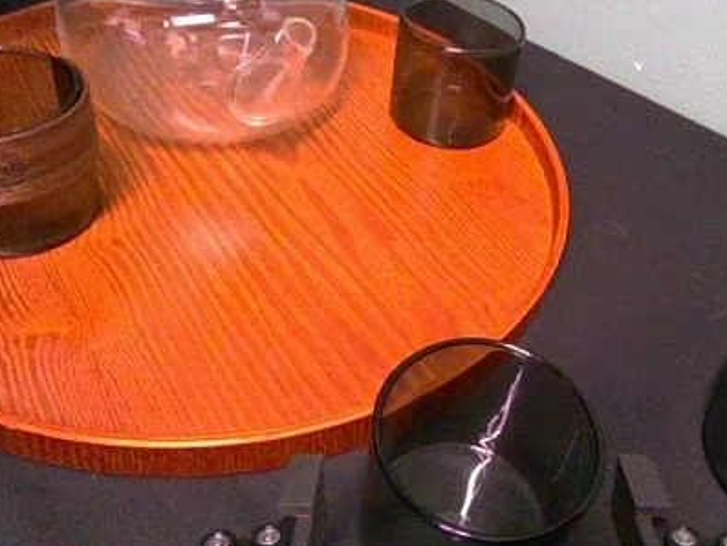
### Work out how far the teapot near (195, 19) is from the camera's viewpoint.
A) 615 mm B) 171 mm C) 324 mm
C

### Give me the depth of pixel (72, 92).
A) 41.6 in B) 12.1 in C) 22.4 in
B

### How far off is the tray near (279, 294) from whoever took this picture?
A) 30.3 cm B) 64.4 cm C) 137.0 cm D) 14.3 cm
A

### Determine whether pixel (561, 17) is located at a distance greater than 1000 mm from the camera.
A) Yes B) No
B

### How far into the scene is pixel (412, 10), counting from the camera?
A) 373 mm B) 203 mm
A

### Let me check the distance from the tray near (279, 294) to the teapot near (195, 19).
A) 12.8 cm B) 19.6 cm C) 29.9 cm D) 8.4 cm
A

